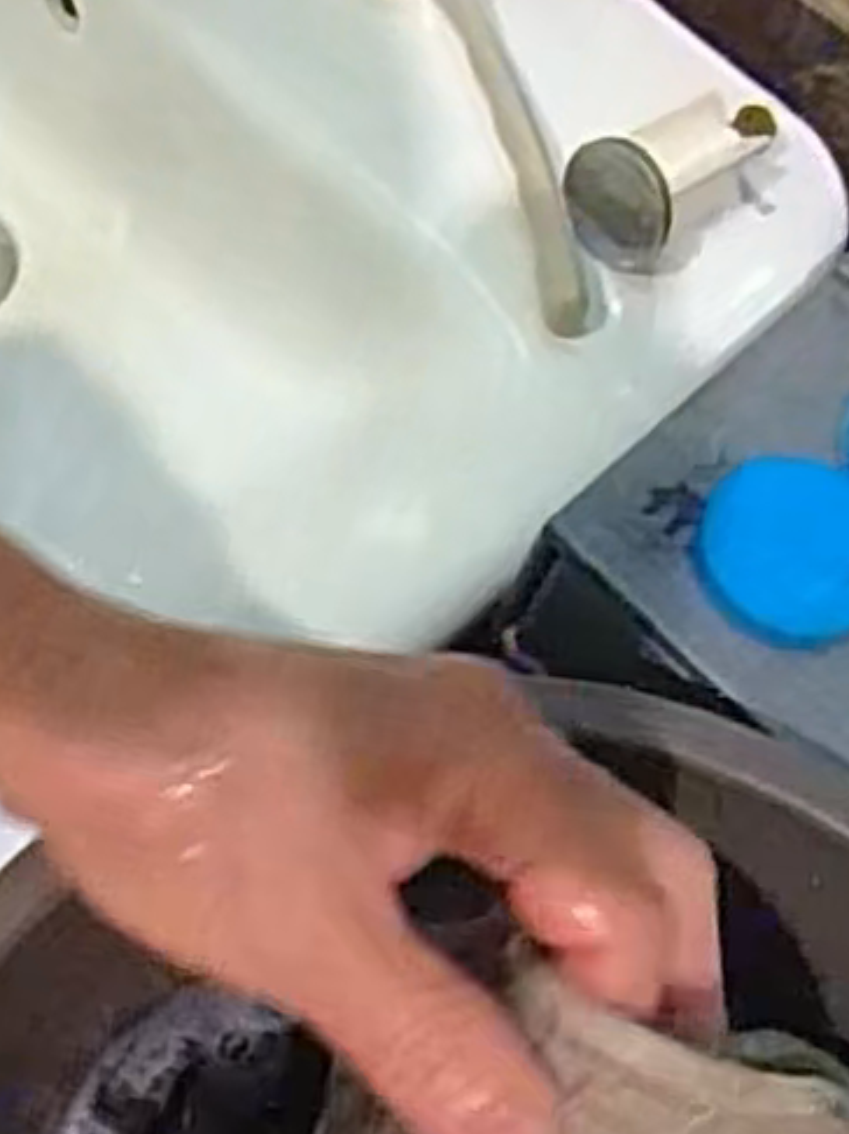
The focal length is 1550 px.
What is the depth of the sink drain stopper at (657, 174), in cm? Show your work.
Edge pixels: (567, 210), (780, 132)
Real size ≈ 7.0 cm
Apparent size = √((780 - 567)² + (210 - 132)²) = 227 px
Distance from the camera = focal length · real size / apparent size = 1550 · 7.0 / 227 = 47.8 cm
